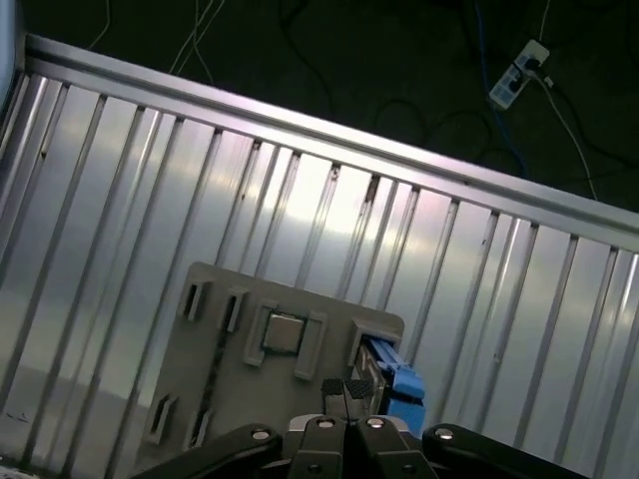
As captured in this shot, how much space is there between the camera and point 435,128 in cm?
121.0

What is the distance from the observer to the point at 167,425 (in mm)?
350

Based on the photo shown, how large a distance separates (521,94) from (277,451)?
1383 millimetres

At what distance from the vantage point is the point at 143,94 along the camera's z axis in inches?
15.22

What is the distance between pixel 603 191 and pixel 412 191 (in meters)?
1.135

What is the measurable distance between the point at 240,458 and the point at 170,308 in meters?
0.300

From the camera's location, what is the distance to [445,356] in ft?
1.220

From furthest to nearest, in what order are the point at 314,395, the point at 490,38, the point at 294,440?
the point at 490,38
the point at 314,395
the point at 294,440

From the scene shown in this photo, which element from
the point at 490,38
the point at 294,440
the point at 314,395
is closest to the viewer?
the point at 294,440

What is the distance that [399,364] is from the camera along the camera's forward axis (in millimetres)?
236

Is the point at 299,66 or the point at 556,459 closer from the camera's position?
the point at 556,459

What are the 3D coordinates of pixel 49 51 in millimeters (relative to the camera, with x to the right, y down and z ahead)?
(-266, -192, 387)

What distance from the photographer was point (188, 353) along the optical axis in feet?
1.196

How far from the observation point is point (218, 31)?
1.233m

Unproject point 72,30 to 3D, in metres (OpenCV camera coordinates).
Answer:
(-0.776, -0.680, 1.236)

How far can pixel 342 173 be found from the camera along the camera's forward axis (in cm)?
38.1

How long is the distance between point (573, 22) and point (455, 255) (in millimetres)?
1298

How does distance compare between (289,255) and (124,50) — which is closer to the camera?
(289,255)

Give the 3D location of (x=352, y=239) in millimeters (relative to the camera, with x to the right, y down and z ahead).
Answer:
(34, -6, 382)

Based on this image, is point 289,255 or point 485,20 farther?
point 485,20

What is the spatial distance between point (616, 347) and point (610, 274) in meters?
0.069

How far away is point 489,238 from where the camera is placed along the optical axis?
0.384 meters

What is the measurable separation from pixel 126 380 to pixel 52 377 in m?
0.071
